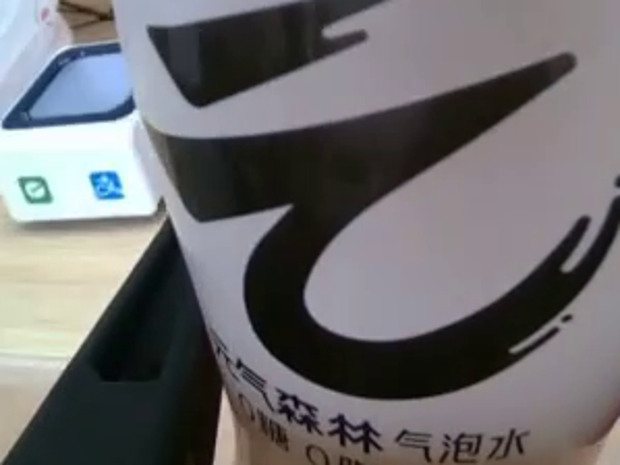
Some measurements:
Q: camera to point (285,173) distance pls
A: 0.06 meters.
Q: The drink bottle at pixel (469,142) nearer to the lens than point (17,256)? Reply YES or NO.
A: YES.
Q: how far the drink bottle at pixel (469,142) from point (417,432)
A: 0.04 meters.
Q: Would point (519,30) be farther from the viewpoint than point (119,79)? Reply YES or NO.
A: NO.
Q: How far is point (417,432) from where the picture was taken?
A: 0.08 meters.
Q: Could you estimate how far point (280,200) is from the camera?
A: 0.06 meters.
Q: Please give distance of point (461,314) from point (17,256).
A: 0.40 meters.
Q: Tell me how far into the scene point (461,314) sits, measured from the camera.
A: 0.07 meters.
